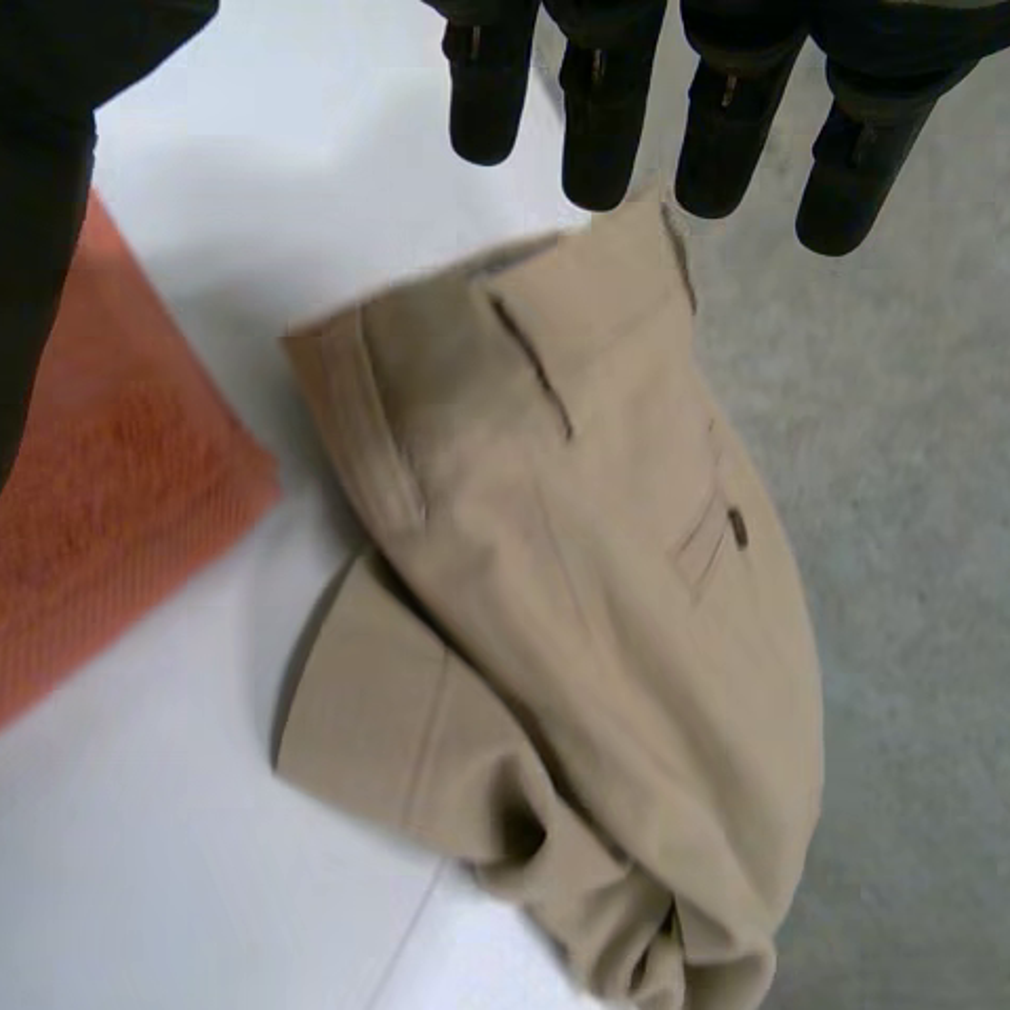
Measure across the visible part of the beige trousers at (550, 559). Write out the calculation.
True size ≈ 22.0 cm
Endpoints: (550, 238), (550, 935)
Apparent size = 935 - 238 = 697 px
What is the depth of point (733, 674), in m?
0.259
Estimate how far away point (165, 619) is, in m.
0.192
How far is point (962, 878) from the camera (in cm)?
72.7
